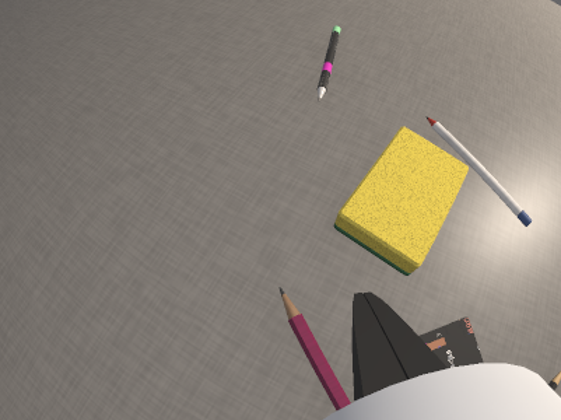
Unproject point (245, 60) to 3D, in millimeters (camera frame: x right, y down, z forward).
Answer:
(-40, -163, 348)

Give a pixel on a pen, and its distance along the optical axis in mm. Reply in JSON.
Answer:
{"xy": [481, 172], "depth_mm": 276}

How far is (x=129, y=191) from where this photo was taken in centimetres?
27.4

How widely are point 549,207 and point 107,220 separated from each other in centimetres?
41.6

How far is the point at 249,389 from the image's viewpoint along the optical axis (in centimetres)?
20.7

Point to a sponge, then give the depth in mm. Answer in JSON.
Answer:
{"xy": [403, 200], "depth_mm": 242}

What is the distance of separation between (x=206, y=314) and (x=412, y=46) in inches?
14.93

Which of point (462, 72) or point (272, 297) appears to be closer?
point (272, 297)

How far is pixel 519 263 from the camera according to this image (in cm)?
24.3

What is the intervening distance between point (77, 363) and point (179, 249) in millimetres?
124

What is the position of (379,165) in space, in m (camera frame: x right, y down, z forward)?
(0.078, -0.034, 0.255)

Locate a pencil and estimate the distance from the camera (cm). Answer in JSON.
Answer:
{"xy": [315, 354], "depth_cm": 20.9}

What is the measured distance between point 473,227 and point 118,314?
29.6 cm

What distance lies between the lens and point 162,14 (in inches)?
15.66

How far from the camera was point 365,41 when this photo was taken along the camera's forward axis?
369 mm

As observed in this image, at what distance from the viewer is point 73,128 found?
1.005ft

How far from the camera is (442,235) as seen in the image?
0.257m

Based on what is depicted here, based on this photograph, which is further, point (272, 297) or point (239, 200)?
point (239, 200)

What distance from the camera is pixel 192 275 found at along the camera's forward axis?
0.798 ft
